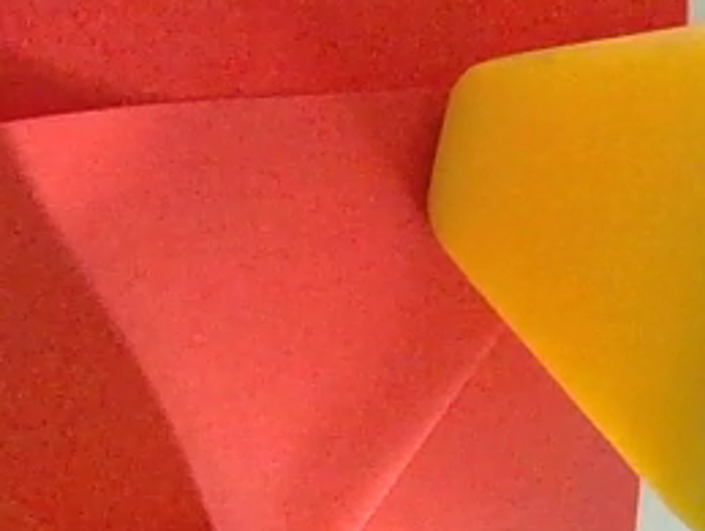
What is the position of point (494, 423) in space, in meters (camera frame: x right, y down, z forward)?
(0.014, 0.015, 0.106)

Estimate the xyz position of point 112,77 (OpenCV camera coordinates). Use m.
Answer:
(-0.017, -0.013, 0.074)

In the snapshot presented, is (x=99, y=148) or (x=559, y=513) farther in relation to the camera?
(x=559, y=513)

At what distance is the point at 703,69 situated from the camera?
6.8 centimetres

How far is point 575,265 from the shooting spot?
0.08 metres

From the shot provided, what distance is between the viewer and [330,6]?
0.09 m

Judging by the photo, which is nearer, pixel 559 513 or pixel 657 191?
pixel 657 191

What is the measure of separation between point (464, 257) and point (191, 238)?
23mm

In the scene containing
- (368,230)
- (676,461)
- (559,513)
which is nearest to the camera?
(676,461)

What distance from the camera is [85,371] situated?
7.8 centimetres

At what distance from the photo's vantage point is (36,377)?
7.5cm

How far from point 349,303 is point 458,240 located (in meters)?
0.01

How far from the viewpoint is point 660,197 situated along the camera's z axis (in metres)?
0.07

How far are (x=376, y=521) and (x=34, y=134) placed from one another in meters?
0.05

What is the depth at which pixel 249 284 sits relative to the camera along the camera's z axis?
0.278 ft

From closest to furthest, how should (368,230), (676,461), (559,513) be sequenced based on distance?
1. (676,461)
2. (368,230)
3. (559,513)

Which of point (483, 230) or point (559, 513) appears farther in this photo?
point (559, 513)

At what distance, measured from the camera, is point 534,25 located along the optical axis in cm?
9.9

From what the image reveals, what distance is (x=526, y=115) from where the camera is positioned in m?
0.08

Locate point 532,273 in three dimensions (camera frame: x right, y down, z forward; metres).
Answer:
(0.013, 0.001, 0.081)

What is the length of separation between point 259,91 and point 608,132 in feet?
0.09

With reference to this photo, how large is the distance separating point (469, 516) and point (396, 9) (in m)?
0.05

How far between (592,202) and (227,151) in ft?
0.09
